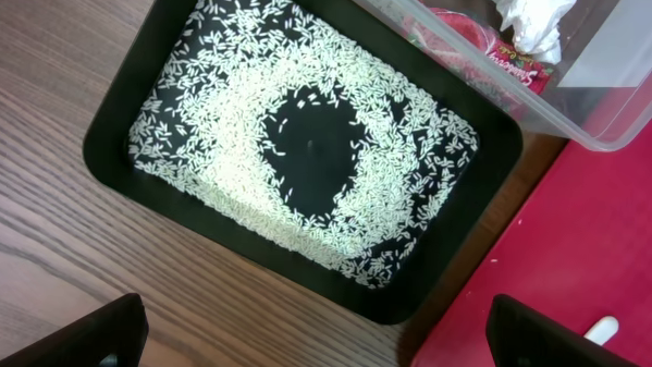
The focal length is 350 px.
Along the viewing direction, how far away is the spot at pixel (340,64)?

around 271 millimeters

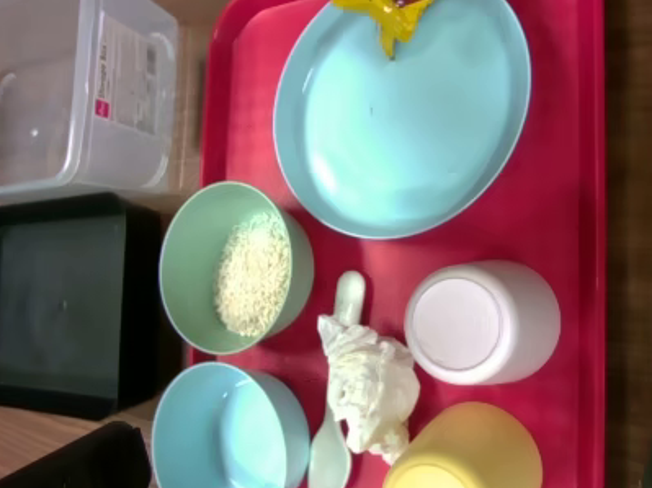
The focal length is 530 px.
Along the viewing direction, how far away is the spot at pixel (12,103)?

around 619 millimeters

